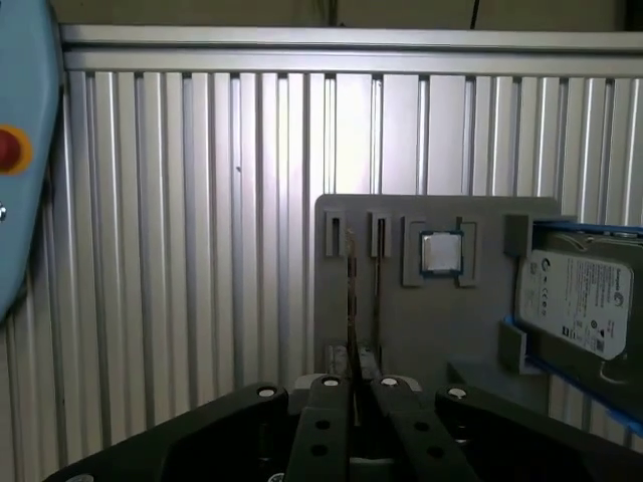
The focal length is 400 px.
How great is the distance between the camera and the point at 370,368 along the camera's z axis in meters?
0.135

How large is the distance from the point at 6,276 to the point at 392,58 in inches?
13.92

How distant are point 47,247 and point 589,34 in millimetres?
487

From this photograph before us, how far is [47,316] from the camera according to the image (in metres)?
0.342

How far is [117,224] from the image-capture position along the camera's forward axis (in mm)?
335

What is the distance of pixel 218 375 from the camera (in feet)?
1.146

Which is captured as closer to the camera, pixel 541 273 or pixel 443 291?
pixel 541 273

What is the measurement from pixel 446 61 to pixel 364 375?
0.959ft

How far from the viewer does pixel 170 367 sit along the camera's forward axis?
34.9 centimetres

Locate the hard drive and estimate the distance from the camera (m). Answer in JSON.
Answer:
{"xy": [578, 302], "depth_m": 0.257}

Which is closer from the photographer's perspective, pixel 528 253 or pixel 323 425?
pixel 323 425

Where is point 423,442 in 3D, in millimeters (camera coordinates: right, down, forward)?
(21, 40, 81)

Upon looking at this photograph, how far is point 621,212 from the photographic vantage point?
0.342 meters

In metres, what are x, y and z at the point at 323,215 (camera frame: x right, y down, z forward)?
(0.001, -0.025, 0.326)

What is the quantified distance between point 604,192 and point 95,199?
43.7 cm

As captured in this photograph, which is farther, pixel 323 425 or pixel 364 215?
pixel 364 215

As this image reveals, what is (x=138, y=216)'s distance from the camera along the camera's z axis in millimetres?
334

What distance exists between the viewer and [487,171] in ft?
1.104

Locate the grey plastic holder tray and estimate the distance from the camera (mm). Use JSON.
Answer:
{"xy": [402, 331], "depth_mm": 339}
